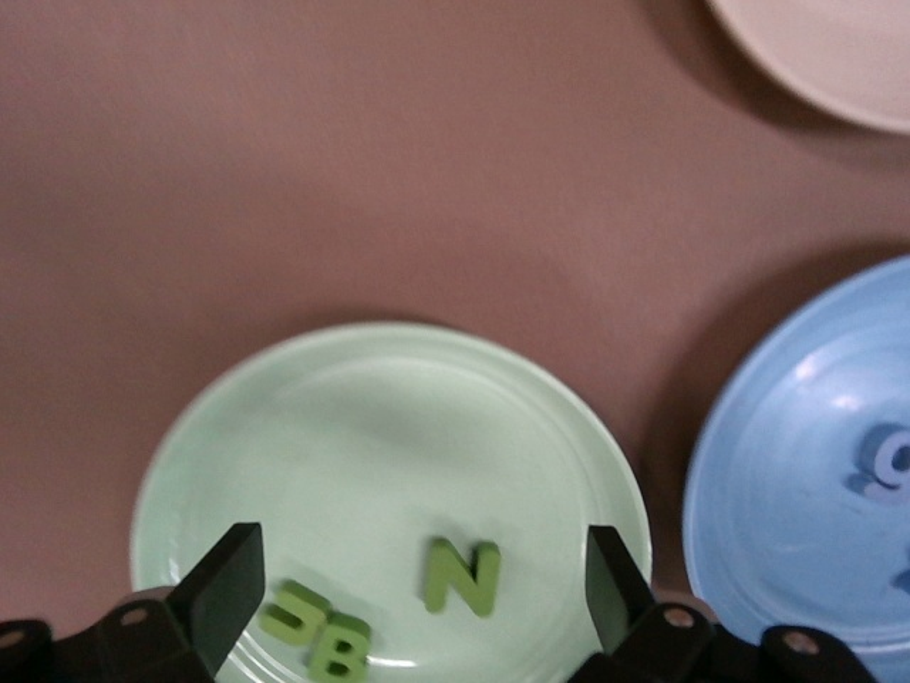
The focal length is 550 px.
the pale green round plate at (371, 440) lateral offset from jaws (inches)	left 1.0
the green foam letter at (299, 612) lateral offset from jaws (inches)	left 2.3
the pale green round plate distance along gripper axis (inches)	2.4
